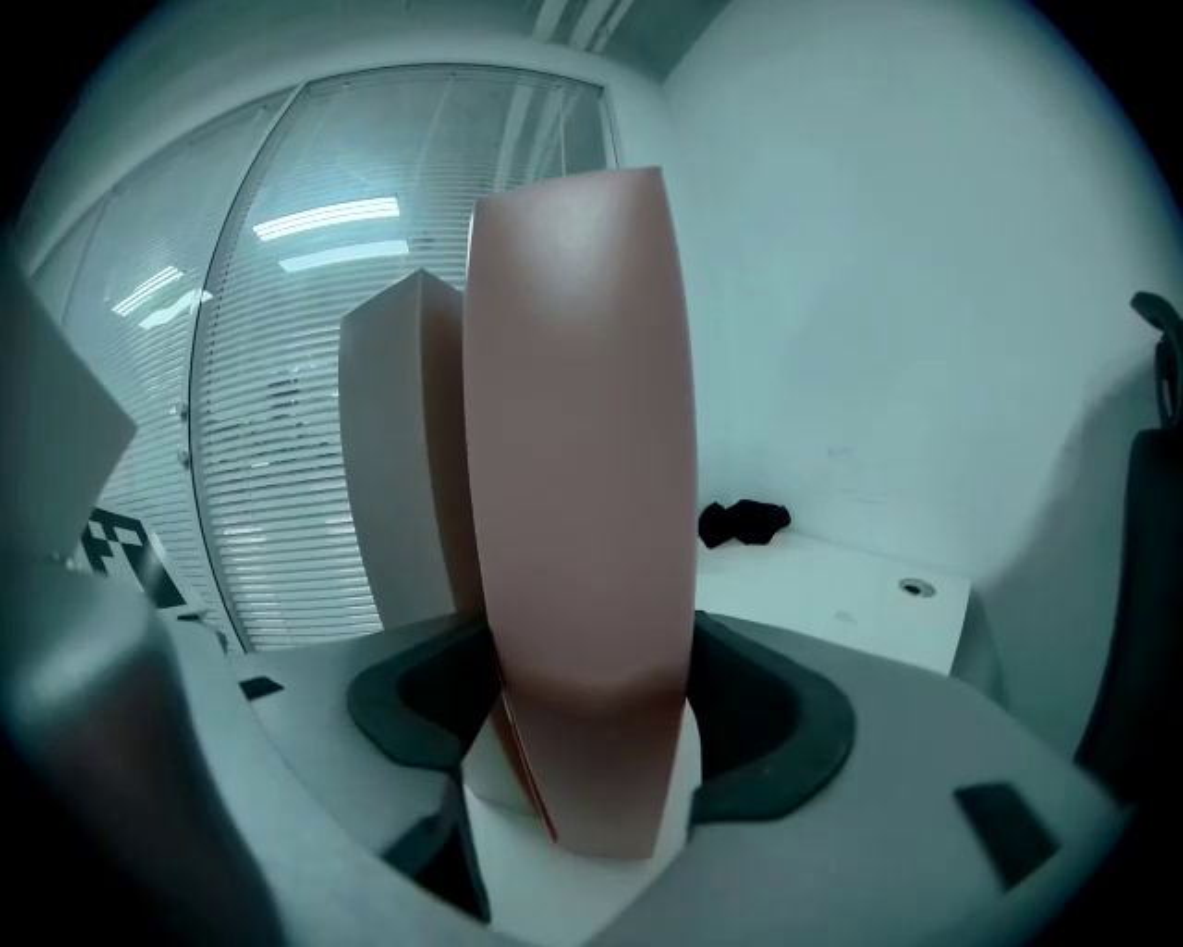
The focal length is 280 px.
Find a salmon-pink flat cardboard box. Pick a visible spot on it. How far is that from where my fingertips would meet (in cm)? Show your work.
Where the fingertips would meet: pixel (576, 606), depth ≈ 10.7 cm
Salmon-pink flat cardboard box: pixel (581, 465), depth ≈ 5.9 cm
Ahead = object depth − fingertip depth = 5.9 − 10.7 = -4.8 cm
Right of the fingertips ≈ 0.4 cm
Down from the fingertips ≈ -5.5 cm
Distance = √(ahead² + right² + down²) = √((-4.8)² + 0.4² + (-5.5)²) = 7.3 cm
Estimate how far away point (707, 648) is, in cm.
6.7
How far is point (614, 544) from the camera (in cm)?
6.1
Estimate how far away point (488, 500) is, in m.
0.063
